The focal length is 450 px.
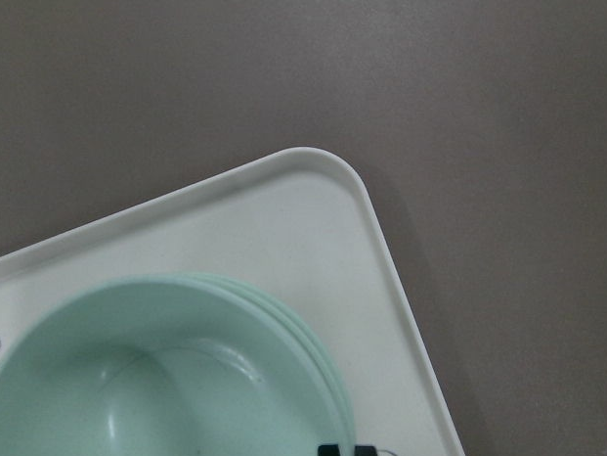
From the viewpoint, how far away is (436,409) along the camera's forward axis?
22.1 cm

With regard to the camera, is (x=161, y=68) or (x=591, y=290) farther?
(x=161, y=68)

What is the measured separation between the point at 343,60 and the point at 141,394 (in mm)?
197

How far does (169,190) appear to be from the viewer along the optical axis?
24.8 cm

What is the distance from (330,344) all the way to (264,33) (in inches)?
6.73

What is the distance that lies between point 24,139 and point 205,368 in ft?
0.554

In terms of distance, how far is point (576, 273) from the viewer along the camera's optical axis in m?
0.223

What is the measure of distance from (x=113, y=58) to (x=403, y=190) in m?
0.178

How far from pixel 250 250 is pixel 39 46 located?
17.3 cm

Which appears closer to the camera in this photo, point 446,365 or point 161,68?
point 446,365

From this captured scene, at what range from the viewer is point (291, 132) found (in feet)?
0.797

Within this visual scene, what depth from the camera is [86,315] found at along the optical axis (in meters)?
0.197

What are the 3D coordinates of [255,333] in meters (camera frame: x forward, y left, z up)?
(0.210, 0.022, -0.049)

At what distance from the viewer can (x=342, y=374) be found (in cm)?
23.0

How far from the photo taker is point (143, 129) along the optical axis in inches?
9.93

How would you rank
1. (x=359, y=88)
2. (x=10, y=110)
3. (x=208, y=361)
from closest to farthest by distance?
1. (x=208, y=361)
2. (x=359, y=88)
3. (x=10, y=110)

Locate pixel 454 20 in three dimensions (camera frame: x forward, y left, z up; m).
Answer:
(0.237, -0.080, 0.110)

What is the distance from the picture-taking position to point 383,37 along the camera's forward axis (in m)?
0.241

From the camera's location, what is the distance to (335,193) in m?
0.236

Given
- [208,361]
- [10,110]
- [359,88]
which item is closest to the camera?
[208,361]

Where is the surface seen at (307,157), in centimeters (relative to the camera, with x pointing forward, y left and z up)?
(23.3, -0.2, 3.7)

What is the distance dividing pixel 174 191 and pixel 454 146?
0.147 metres

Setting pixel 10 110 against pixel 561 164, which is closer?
pixel 561 164
